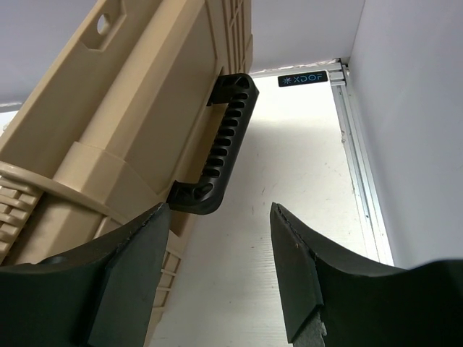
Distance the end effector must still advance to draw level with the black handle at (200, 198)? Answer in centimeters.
3.9
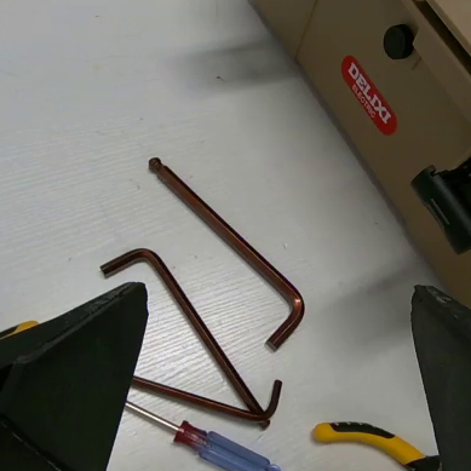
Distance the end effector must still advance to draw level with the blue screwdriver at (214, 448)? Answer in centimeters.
0.8
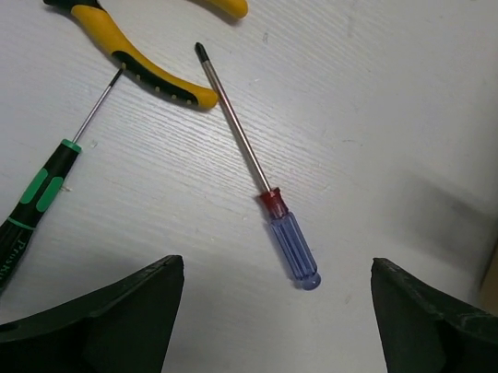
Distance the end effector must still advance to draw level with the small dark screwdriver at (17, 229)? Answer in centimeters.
3.2
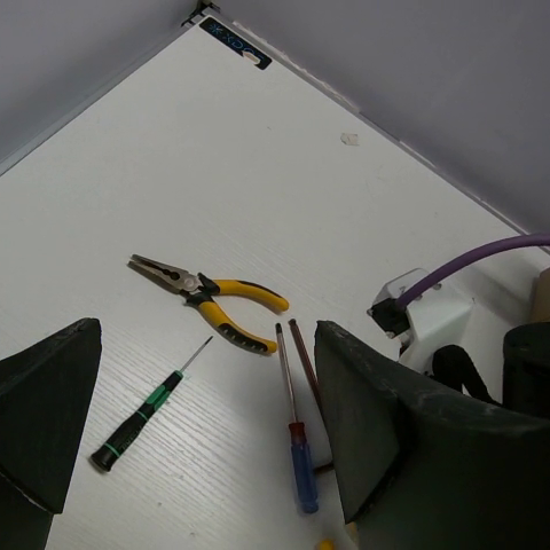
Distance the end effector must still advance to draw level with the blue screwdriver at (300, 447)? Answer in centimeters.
5.4
